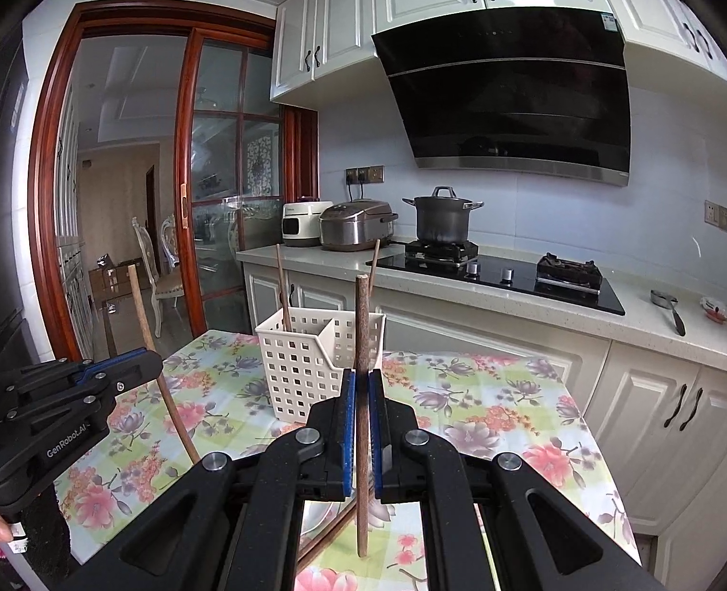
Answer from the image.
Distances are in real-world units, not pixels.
the point at column 519, row 276 / the point at column 480, row 160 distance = 52.4 cm
closer to camera (the point at column 570, row 407 vs the point at column 519, row 276) = the point at column 570, row 407
measured distance the point at column 357, row 146 to the point at column 431, row 288 = 110.4 cm
the point at column 304, row 216 → the point at column 209, row 78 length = 100.8 cm
depth order the point at column 357, row 146 vs the point at column 480, row 160 - farther = the point at column 357, row 146
viewer distance to the point at column 431, row 288 = 75.2 cm
